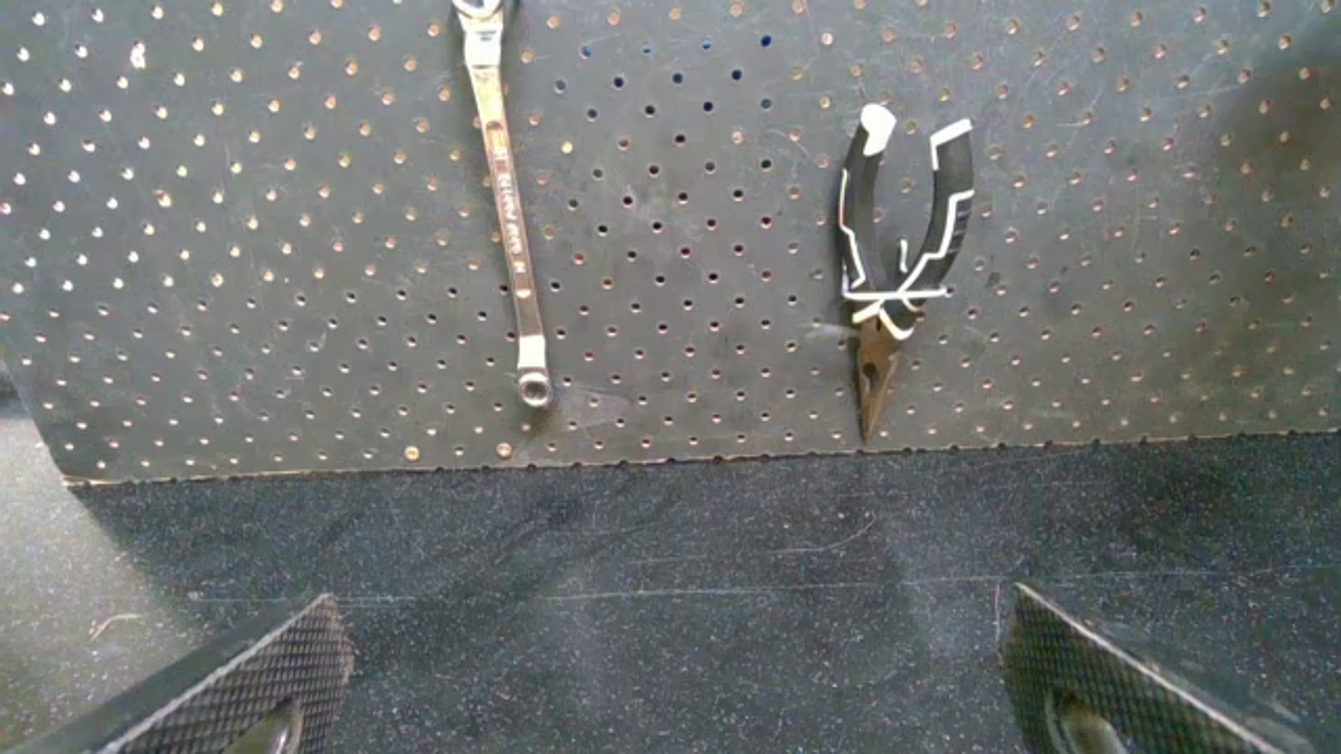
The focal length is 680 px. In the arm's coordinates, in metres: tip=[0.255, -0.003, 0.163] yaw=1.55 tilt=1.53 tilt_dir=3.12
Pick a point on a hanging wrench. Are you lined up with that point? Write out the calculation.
Hanging wrench: pixel (503, 189)
Where the gripper would land if lowered straight down: below the image
Gap right in the image ~ -0.082 m
Gap up in the image ~ 0.233 m
Image right, in the arm's axes = (cos(yaw), sin(yaw)) = (cos(1.55), sin(1.55)) = (0.021, 1.000)
Image up, in the arm's axes = (-sin(yaw), cos(yaw)) = (-1.000, 0.021)
Move = gap right * image right + gap up * image up = -0.082 * (0.021, 1.000) + 0.233 * (-1.000, 0.021) = (-0.235, -0.077) m
New position = tip + move = (0.255, -0.003) + (-0.235, -0.077) = (0.020, -0.080) m
Length of the move = sqrt((-0.235)**2 + (-0.077)**2) = 0.247 m
Lined up (within 0.02 m)? 0.247 >= 0.02, so no
